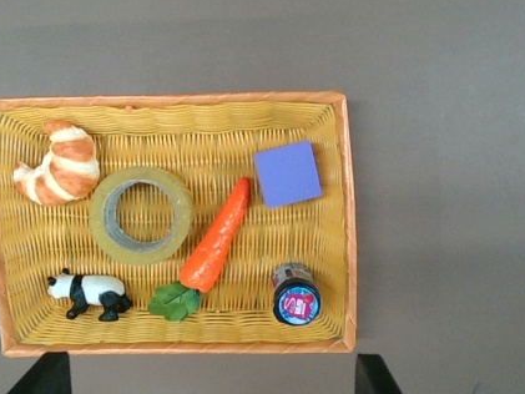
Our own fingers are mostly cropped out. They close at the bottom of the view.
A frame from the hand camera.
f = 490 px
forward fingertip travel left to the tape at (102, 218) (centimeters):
38
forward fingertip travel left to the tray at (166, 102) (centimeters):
36
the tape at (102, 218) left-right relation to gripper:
left
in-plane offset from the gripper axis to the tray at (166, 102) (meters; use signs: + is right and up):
[-0.07, 0.13]
